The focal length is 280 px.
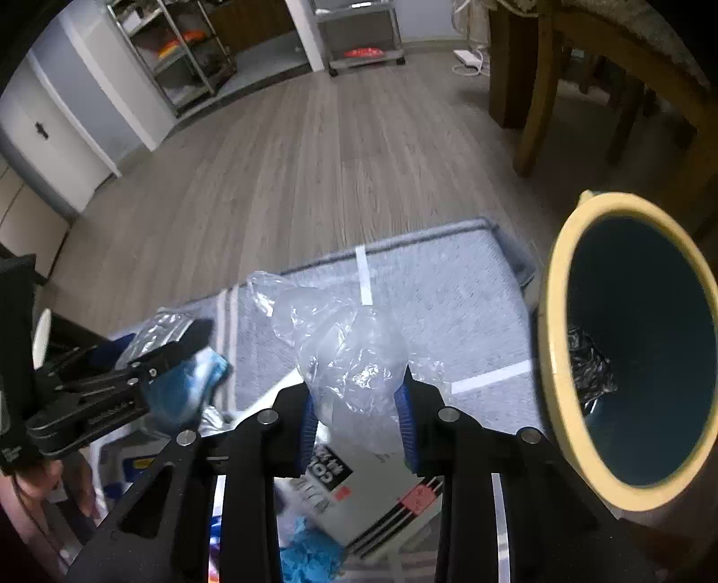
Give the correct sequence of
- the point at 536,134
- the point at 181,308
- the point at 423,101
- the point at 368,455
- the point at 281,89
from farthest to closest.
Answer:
the point at 281,89 > the point at 423,101 > the point at 536,134 > the point at 181,308 > the point at 368,455

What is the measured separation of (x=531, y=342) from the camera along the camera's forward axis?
15.8 centimetres

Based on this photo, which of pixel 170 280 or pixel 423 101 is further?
pixel 423 101

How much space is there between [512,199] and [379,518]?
22.56 inches

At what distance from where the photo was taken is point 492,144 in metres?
0.56

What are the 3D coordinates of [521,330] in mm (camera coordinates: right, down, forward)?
(110, 23, 163)

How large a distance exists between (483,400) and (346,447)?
8.9 centimetres

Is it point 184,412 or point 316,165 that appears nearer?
point 184,412

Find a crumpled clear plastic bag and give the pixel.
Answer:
[341,341]

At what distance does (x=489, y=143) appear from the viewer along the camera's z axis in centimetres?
56.4

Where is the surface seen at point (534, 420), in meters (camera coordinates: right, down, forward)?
(0.111, 0.080, 0.137)

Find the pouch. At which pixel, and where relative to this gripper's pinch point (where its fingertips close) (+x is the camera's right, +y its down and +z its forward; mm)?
(157,328), offset (-176, -8, 62)

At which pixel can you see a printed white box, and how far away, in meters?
(373, 492), 0.129 meters

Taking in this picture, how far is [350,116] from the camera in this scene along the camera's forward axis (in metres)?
0.73

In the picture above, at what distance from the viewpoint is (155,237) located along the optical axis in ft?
2.34

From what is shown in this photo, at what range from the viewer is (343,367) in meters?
0.10

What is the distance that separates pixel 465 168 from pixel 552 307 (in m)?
0.52

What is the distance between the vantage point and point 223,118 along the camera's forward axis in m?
1.02

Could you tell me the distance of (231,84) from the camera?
137.5 centimetres

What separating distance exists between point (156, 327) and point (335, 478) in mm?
190
